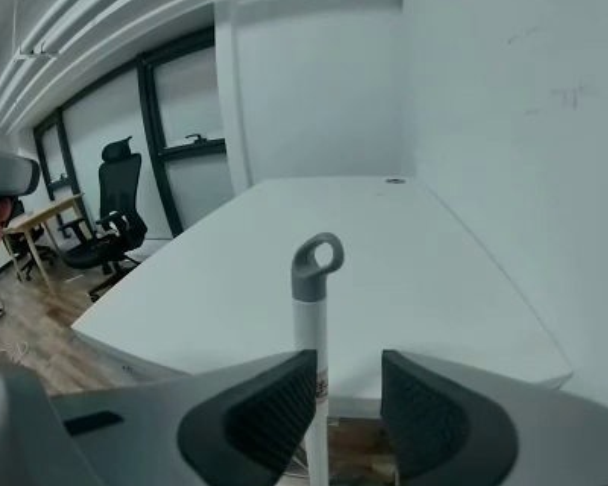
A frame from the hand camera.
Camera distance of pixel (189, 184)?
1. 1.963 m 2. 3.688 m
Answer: 1
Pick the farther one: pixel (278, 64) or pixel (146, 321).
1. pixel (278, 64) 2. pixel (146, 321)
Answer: 1
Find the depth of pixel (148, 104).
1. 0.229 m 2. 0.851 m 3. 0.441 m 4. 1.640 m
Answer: 4
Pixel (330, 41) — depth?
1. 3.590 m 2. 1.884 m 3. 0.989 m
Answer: 3
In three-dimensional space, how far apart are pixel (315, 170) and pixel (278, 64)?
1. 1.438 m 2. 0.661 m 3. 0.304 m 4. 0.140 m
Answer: 2
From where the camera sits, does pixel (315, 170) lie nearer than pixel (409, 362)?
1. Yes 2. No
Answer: 2
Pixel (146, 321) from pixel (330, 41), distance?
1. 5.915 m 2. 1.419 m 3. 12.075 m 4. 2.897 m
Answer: 2
